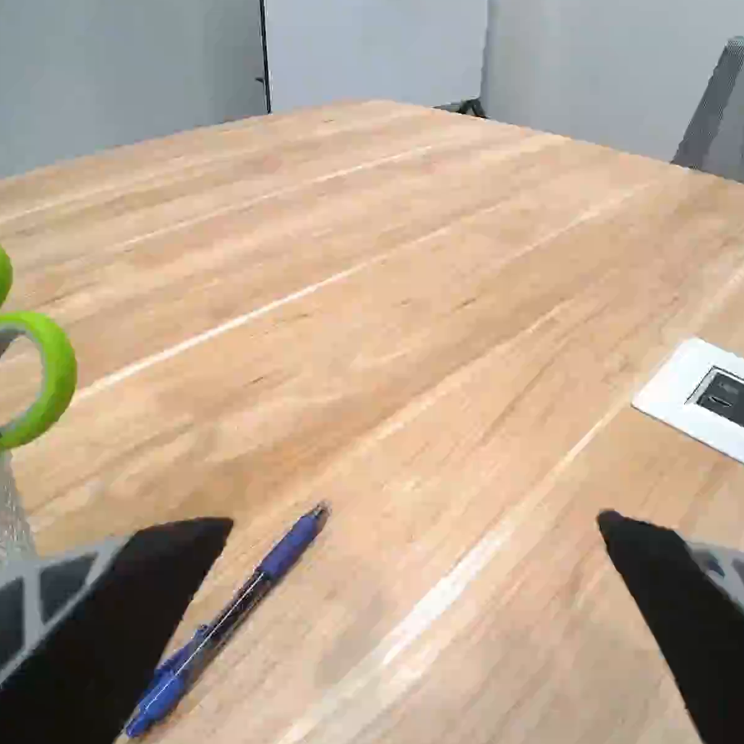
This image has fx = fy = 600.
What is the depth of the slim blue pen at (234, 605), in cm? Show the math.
Actual span: about 13.8 cm
Opposite edges: (126, 735), (321, 503)
Span in the image = sqrt((321 - 126)^2 + (735 - 503)^2) = 303 px
Depth = focal length * actual span / span in the image = 600 * 13.8 / 303 = 27.3 cm
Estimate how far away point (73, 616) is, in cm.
7.1
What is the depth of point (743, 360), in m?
0.46
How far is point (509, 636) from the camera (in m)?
0.27
